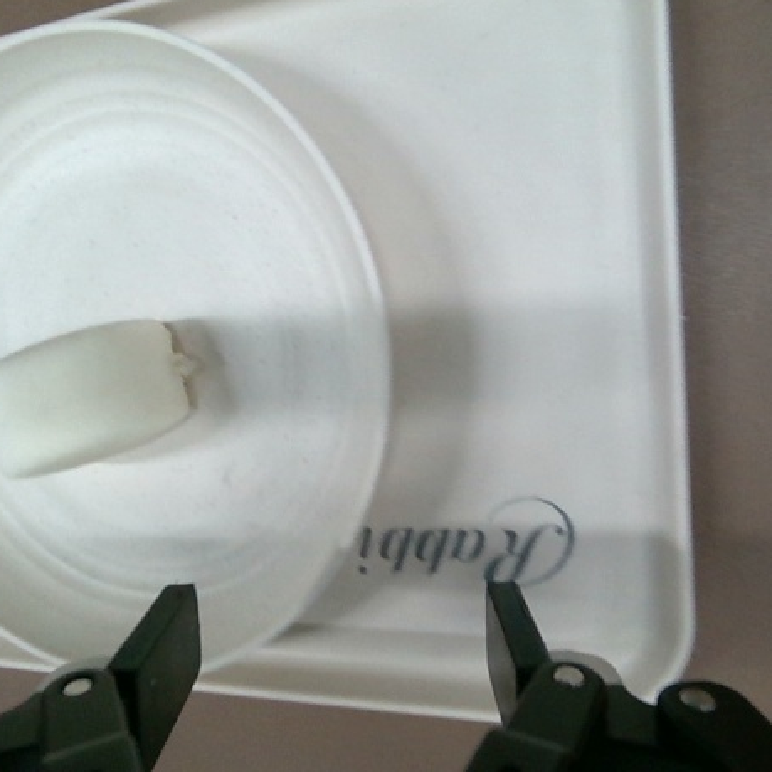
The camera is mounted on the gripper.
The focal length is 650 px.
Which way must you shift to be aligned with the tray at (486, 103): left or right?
Right.
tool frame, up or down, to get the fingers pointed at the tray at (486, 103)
Up.
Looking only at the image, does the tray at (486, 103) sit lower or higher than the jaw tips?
Higher.
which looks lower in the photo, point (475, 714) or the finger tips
Point (475, 714).
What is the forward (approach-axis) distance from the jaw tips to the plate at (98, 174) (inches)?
About 2.7 in.
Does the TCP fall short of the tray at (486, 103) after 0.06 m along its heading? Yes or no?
No.
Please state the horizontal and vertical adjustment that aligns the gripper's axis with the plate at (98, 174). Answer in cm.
Left by 8.4 cm and up by 11.9 cm.
